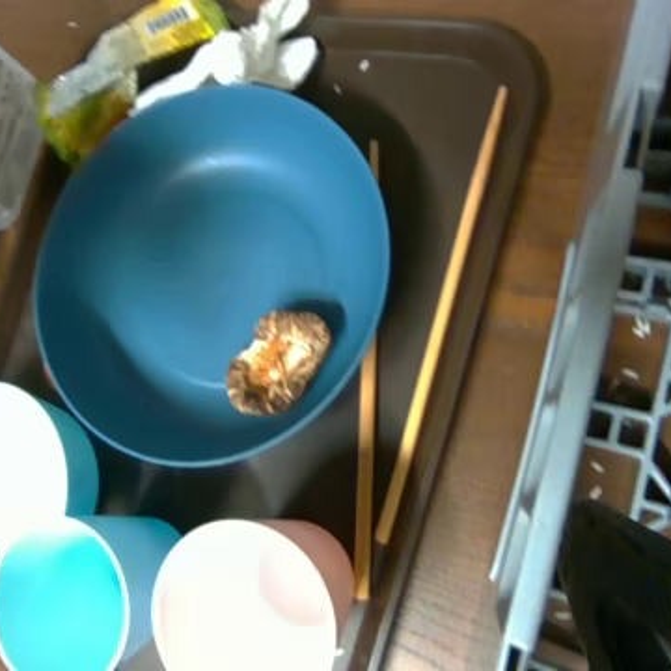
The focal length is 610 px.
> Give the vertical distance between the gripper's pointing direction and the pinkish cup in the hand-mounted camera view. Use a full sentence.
The TCP, moving up or down in the tool frame to center on the pinkish cup, needs to go 12.1 cm down.
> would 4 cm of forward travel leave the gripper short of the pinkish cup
yes
